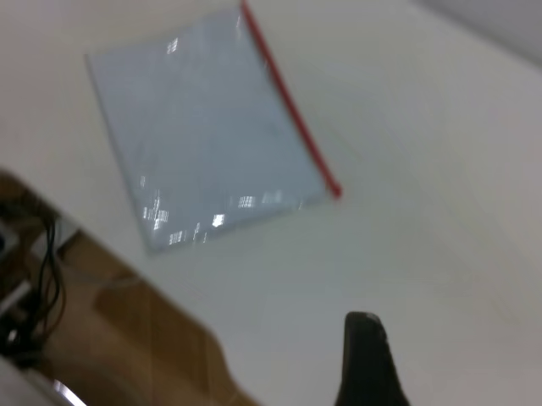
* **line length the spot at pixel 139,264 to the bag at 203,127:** 0.197 metres
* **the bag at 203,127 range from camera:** 0.658 metres
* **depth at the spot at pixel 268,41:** 0.730 metres
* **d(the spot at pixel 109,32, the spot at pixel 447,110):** 0.474 metres
